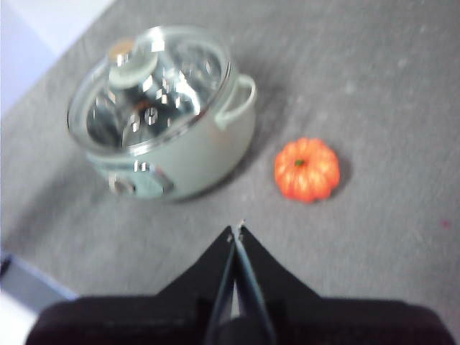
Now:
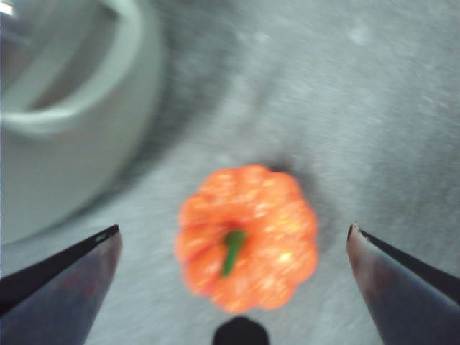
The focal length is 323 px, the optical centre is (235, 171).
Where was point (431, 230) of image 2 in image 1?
[401, 162]
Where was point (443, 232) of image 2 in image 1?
[407, 162]
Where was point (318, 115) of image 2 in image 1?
[334, 125]
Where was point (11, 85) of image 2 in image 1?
[219, 107]
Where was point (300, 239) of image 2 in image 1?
[329, 159]
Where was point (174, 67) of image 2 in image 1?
[258, 119]
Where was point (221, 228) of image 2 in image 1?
[293, 162]
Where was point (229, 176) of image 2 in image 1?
[294, 144]
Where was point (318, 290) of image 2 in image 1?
[347, 198]
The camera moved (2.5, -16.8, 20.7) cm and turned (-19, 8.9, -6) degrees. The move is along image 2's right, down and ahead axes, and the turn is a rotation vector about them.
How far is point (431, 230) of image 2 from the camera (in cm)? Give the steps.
Match in image 1: (401, 162)
Lens distortion: small
Corrected for the turn = (401, 162) rotated by (19, -8.9, 6) degrees = (354, 69)
Parallax in y = 69 - 230 = -161 px
Pixels from centre = 69 - 171 = -102 px
Depth = (focal length * move down - pixels from centre * move ahead) / parallax = (323 * (-16.8) - (-102) * 20.7) / (-161) = (-5426.4 - (-2111.4)) / (-161) = -3315 / (-161) = 20.6 cm
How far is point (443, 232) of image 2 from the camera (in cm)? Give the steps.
Match in image 1: (407, 162)
Lens distortion: small
Corrected for the turn = (407, 162) rotated by (19, -8.9, 6) degrees = (360, 70)
Parallax in y = 70 - 232 = -162 px
Pixels from centre = 70 - 171 = -101 px
Depth = (focal length * move down - pixels from centre * move ahead) / parallax = (323 * (-16.8) - (-101) * 20.7) / (-162) = (-5426.4 - (-2090.7)) / (-162) = -3335.7 / (-162) = 20.6 cm
